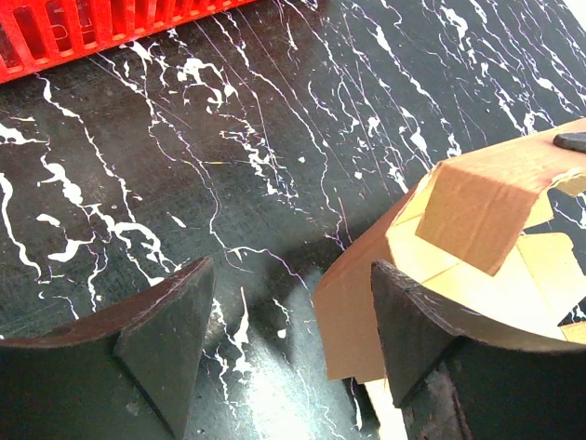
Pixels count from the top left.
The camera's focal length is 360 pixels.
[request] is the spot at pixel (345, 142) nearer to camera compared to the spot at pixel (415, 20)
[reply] Yes.
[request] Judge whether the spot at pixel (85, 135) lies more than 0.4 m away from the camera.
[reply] No.
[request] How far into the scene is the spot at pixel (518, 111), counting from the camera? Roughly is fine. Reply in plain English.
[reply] About 0.40 m.
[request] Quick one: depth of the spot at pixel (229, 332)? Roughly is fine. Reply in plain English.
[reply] Around 0.22 m.
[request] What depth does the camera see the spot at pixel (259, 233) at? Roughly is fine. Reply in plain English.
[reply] It's about 0.24 m away.
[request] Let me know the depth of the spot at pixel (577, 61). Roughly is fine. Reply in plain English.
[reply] About 0.49 m from the camera.
